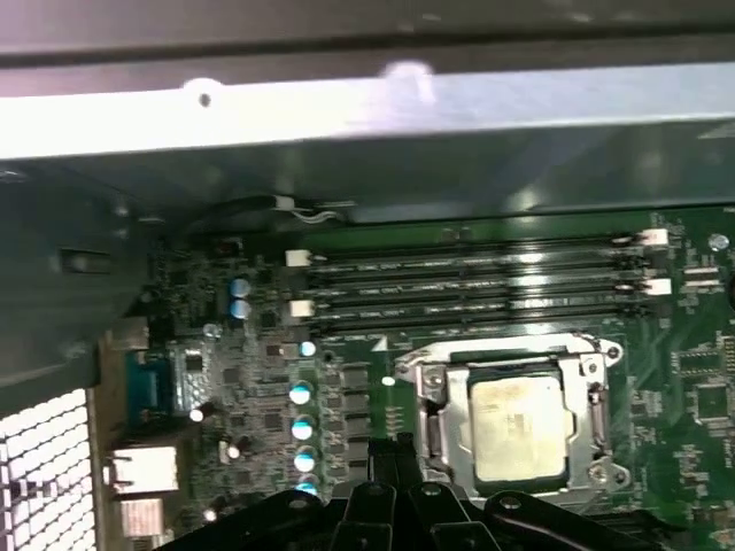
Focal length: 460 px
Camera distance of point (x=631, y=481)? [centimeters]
Estimated at 20.2 cm.
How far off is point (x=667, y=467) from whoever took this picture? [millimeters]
Depth: 203 mm.
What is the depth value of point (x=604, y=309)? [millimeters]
Around 200 mm.
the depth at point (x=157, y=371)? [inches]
The depth is 7.7 in.
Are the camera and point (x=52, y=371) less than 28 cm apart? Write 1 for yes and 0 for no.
1
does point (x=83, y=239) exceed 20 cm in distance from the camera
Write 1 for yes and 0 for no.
0
